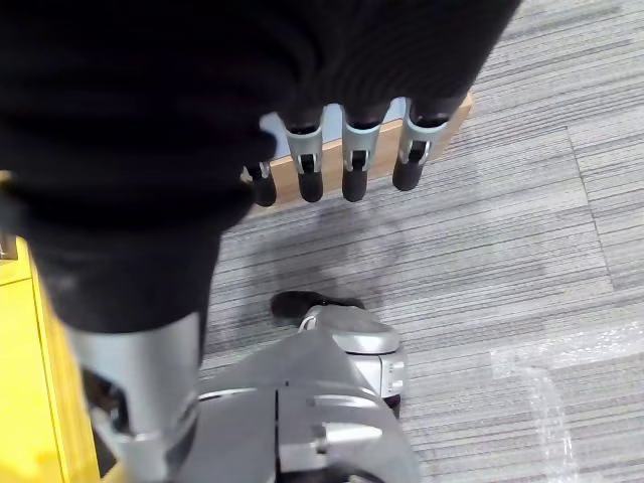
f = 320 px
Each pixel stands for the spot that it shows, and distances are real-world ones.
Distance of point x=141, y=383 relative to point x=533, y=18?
Estimated: 82.0 centimetres.
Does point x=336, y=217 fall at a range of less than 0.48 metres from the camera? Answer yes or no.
no
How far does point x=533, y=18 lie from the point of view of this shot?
Its depth is about 57.9 centimetres.
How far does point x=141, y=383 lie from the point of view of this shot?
Approximately 8.5 centimetres.
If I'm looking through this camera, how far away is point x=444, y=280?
I'd say 59.1 centimetres.
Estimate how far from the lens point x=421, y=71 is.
Its depth is about 7.7 centimetres.
